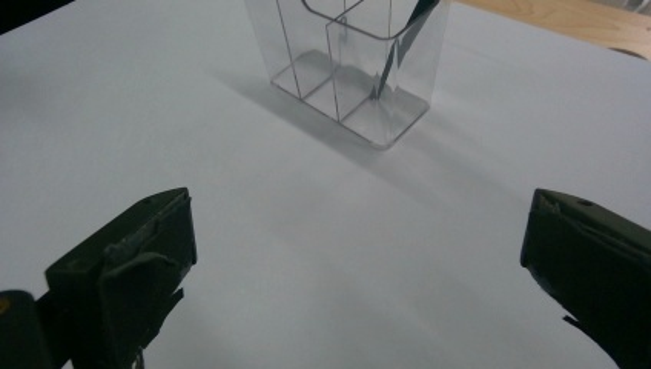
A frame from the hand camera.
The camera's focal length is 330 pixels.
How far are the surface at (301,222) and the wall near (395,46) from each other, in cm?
about 11.4 centimetres
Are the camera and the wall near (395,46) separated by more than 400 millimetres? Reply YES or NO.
NO
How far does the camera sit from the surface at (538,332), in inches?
about 6.3 inches
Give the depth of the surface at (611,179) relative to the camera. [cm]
about 20.0 centimetres
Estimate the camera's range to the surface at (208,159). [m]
about 0.250 metres
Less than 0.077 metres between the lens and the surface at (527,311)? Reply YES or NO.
NO
